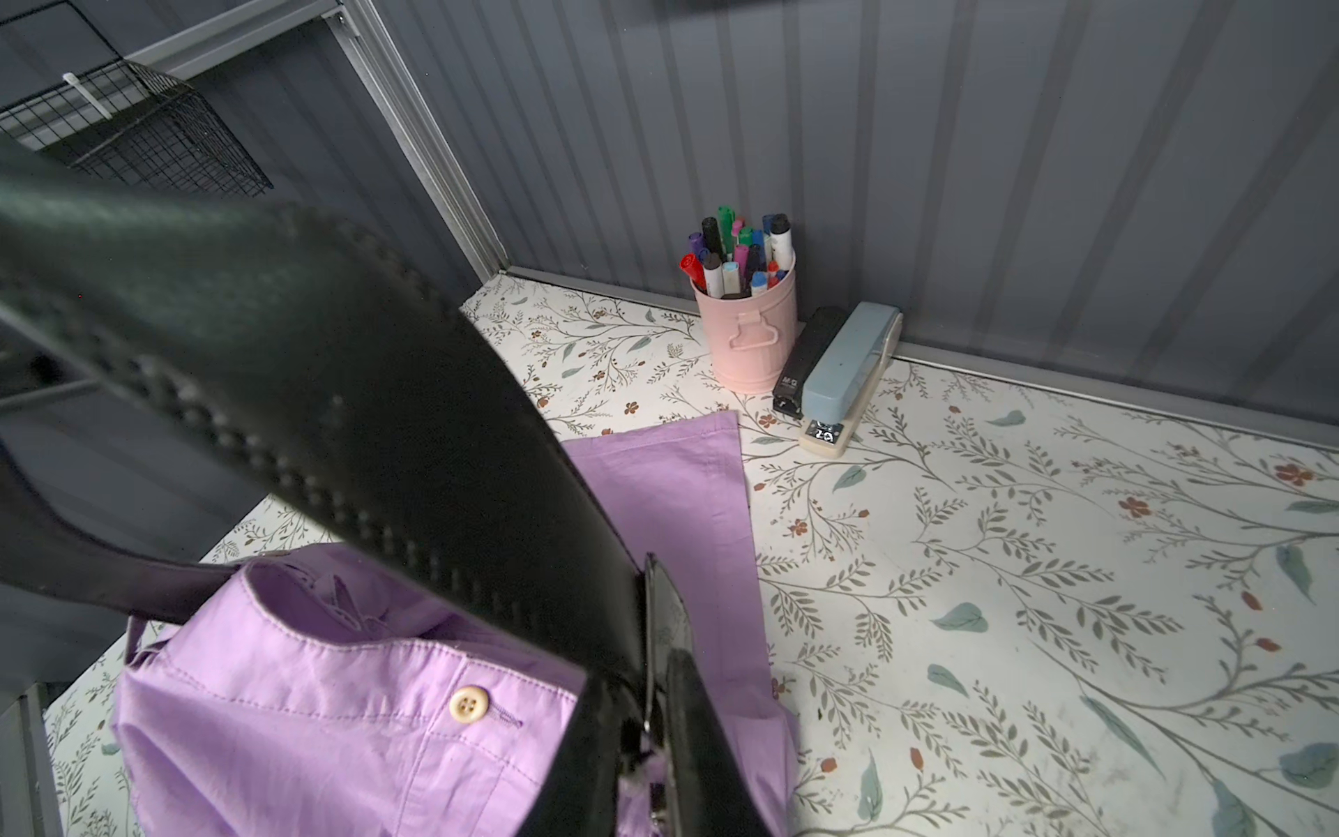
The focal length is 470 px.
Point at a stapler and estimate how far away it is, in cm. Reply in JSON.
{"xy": [844, 379], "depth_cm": 37.7}
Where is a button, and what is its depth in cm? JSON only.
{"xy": [471, 699], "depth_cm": 20.9}
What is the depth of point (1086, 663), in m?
0.28
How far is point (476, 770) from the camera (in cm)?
20.5
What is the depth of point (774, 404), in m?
0.45
